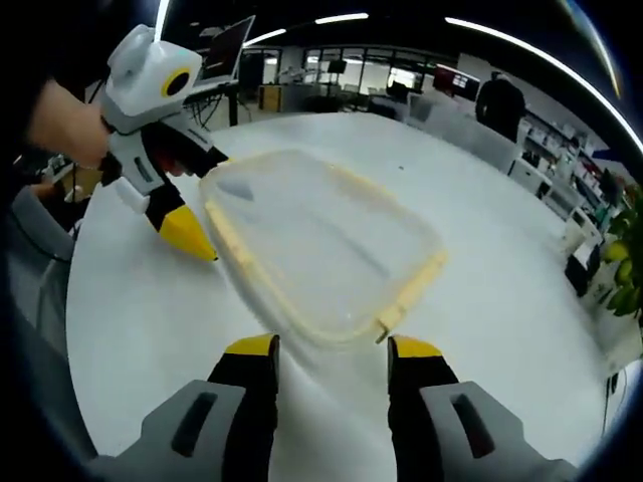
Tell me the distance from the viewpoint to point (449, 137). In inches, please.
30.4 in.
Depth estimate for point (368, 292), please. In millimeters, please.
171 mm.
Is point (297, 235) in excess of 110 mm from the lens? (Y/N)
Y.
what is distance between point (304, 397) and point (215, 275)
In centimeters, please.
12.3 cm.
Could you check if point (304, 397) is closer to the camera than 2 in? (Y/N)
N.
